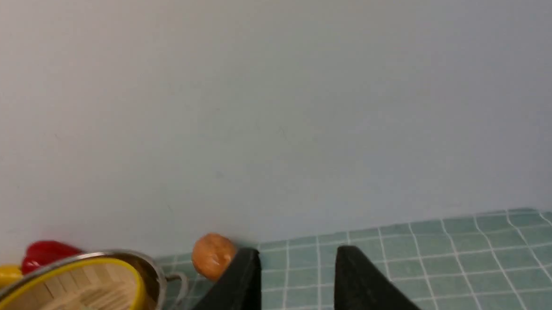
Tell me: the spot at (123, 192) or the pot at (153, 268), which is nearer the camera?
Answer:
pot at (153, 268)
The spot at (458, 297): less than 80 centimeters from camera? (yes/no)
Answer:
yes
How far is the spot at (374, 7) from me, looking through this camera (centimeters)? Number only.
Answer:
51.0
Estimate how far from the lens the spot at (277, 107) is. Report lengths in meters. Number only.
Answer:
0.583
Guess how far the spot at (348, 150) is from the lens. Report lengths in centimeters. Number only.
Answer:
60.5
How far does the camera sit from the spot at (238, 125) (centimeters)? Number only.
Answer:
60.1
